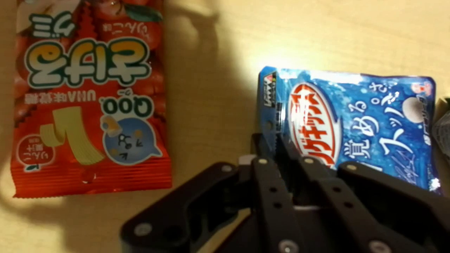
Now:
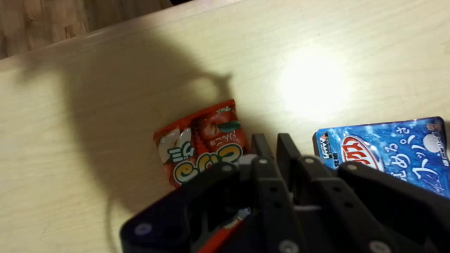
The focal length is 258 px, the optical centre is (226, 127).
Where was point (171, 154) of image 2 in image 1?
[34, 23]
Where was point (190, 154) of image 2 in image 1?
[65, 32]
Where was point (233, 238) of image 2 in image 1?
on the gripper
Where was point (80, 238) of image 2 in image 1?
out of view
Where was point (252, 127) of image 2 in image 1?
[179, 33]
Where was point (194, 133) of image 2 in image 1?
[84, 4]
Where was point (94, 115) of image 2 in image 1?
out of view
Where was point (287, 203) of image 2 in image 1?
on the gripper
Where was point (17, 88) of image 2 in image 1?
out of view
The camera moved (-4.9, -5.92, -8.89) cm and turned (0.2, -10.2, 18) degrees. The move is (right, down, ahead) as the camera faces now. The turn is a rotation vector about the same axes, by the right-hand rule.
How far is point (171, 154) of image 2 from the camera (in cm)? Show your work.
In image 1: (34, 23)
Lens distortion: small
Without the rotation = (34, 23) rotated by (-0.2, 10.2, -18) degrees = (78, 86)
Parallax in x = 78 − 171 = -93 px
Pixels from centre = 78 − 226 = -148 px
Depth = (focal length × move right − pixels from centre × move ahead) ÷ parallax = (258 × (-4.9) − (-148) × (-8.89)) ÷ (-93) = (-1264.2 − 1315.72) ÷ (-93) = -2579.92 ÷ (-93) = 27.7 cm
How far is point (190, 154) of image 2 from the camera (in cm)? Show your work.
In image 1: (65, 32)
Lens distortion: small
Without the rotation = (65, 32) rotated by (-0.2, 10.2, -18) degrees = (104, 84)
Parallax in x = 104 − 190 = -86 px
Pixels from centre = 104 − 226 = -122 px
Depth = (focal length × move right − pixels from centre × move ahead) ÷ parallax = (258 × (-4.9) − (-122) × (-8.89)) ÷ (-86) = (-1264.2 − 1084.58) ÷ (-86) = -2348.78 ÷ (-86) = 27.3 cm
